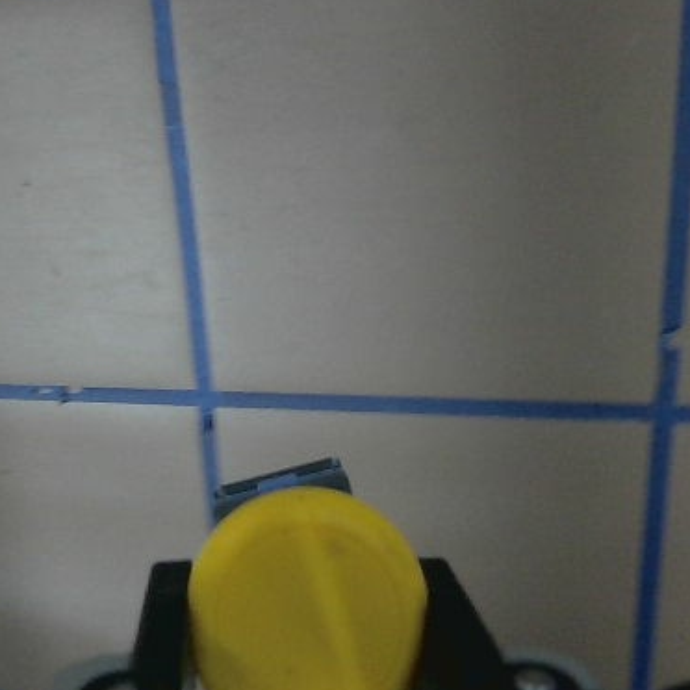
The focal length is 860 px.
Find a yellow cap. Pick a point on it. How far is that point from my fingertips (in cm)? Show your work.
Where the fingertips would meet: pixel (299, 615), depth ≈ 16.0 cm
Yellow cap: pixel (308, 585), depth ≈ 13.8 cm
Ahead = object depth - fingertip depth = 13.8 - 16.0 = -2.2 cm
Right of the fingertips ≈ 0.0 cm
Down from the fingertips ≈ -1.3 cm
Straight-line distance = √(ahead² + right² + down²) = √((-2.2)² + 0.0² + (-1.3)²) = 2.6 cm
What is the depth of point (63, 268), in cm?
50.0
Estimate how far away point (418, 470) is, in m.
0.477
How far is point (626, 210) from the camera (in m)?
0.399
